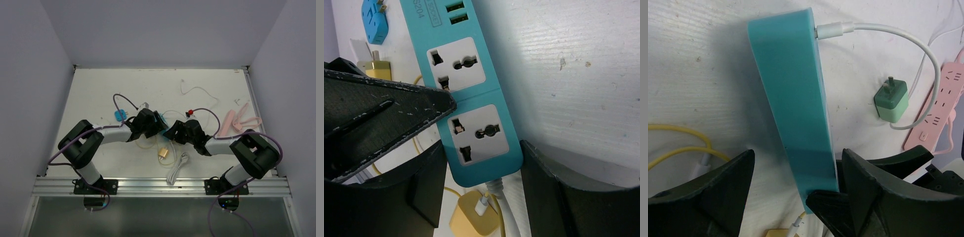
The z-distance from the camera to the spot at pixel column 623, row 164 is 4 in.
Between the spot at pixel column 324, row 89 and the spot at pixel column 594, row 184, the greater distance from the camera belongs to the spot at pixel column 324, row 89.
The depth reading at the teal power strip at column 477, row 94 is 5 in.
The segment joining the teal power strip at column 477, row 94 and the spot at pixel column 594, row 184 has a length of 3 in.
